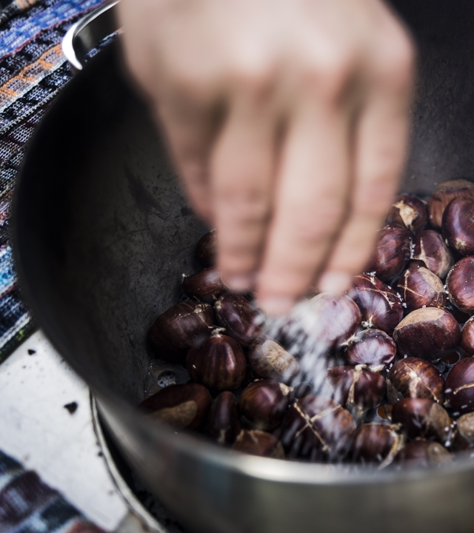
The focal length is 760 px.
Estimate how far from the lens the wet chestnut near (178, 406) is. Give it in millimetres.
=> 349 mm.
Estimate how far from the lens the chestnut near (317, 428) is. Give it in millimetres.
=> 343 mm.
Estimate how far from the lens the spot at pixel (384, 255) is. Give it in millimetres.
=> 422 mm.
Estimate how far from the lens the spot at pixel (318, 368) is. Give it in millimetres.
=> 389 mm.
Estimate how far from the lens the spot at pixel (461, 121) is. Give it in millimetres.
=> 445 mm.
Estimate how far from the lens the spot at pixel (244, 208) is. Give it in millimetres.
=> 278 mm.
